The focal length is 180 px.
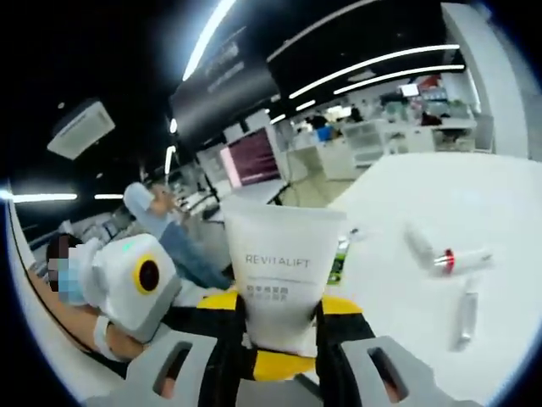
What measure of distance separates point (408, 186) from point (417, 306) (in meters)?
0.49

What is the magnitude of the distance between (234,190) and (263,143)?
313mm

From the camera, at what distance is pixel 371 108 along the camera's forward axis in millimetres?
3580

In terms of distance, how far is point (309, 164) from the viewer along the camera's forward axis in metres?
3.57

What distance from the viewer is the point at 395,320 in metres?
0.21

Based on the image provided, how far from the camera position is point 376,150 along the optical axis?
5.546ft

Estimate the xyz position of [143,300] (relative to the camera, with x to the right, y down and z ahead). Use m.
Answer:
(-0.093, 0.059, 0.083)

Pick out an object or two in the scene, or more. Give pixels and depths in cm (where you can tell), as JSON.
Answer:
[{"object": "red band", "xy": [450, 265]}, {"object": "white table", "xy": [432, 195], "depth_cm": 43.6}]

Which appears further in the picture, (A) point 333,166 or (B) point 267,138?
(A) point 333,166

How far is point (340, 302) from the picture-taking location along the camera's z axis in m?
0.09

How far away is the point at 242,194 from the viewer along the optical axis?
75.8cm

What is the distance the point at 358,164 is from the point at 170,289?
2.16m

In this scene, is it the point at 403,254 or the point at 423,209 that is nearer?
the point at 403,254

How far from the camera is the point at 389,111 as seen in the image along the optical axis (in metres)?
3.18

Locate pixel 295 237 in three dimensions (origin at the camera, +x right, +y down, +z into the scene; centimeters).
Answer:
(0.7, 1.2, 8.1)

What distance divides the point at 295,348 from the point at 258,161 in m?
0.67

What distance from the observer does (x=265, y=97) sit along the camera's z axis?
18.94 inches

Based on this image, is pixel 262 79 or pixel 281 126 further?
pixel 281 126
